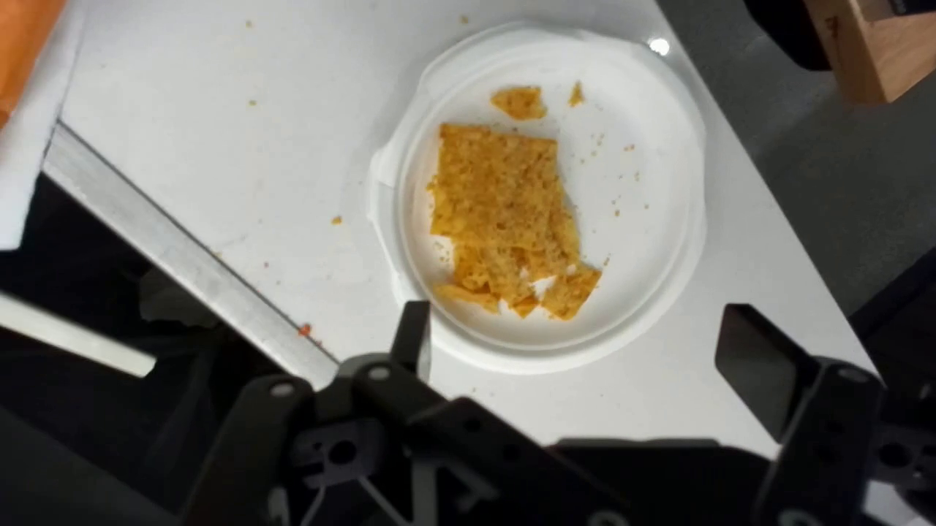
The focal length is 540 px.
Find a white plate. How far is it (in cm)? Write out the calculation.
Location: (629, 136)
Endpoints: (373, 198), (703, 198)
Size in pixels = 703 - 373 = 330 px
Actual size ≈ 14.4 cm
Depth = focal length * actual size / size in pixels = 540 * 14.4 / 330 = 23.6 cm
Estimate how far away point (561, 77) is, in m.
0.221
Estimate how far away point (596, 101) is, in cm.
22.7
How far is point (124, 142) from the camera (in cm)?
19.8
